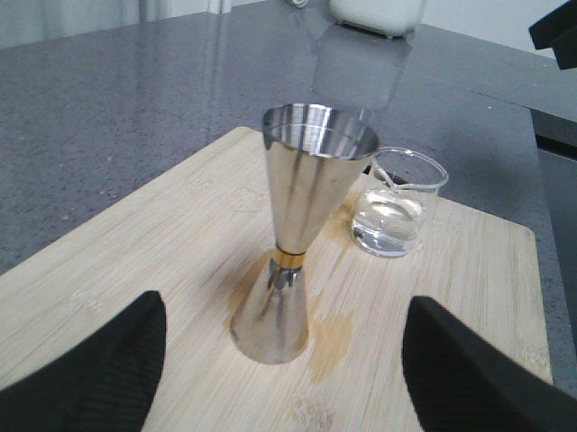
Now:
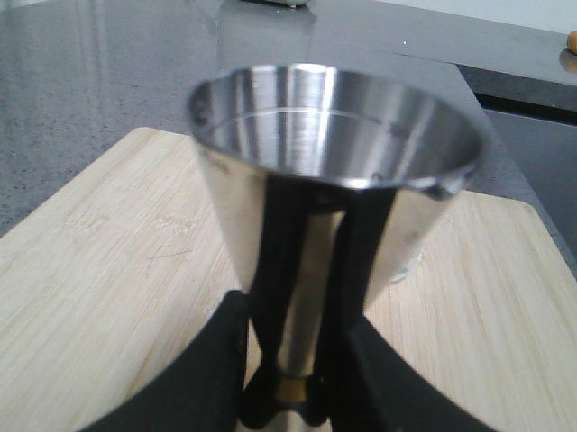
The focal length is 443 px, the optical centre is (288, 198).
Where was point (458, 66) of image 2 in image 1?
[532, 110]
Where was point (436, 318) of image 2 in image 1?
[415, 284]
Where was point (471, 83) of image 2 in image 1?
[540, 127]
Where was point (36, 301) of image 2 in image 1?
[167, 220]
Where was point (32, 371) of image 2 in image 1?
[162, 253]
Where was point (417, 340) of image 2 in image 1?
[396, 292]
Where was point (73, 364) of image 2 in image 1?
[184, 255]
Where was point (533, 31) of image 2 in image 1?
out of view
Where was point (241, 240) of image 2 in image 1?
[276, 173]
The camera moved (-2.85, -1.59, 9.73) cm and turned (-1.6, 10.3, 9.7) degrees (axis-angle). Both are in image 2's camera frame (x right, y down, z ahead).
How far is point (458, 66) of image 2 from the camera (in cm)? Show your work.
Same point in image 1: (532, 110)
Lens distortion: small
Corrected for the turn = (532, 110) rotated by (1.6, -10.3, -9.7) degrees = (421, 73)
Parallax in x = 421 - 458 = -37 px
Pixels from centre = 421 - 288 = 133 px
Depth = (focal length · move right - pixels from centre · move ahead) / parallax = (443 · (-2.85) - 133 · 9.73) / (-37) = (-1262.55 - 1294.09) / (-37) = -2556.64 / (-37) = 69.1 cm
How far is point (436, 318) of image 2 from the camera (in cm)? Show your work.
Same point in image 1: (415, 284)
Lens distortion: small
Corrected for the turn = (415, 284) rotated by (1.6, -10.3, -9.7) degrees = (343, 253)
Parallax in x = 343 - 436 = -93 px
Pixels from centre = 343 - 288 = 55 px
Depth = (focal length · move right - pixels from centre · move ahead) / parallax = (443 · (-2.85) - 55 · 9.73) / (-93) = (-1262.55 - 535.15) / (-93) = -1797.7 / (-93) = 19.3 cm
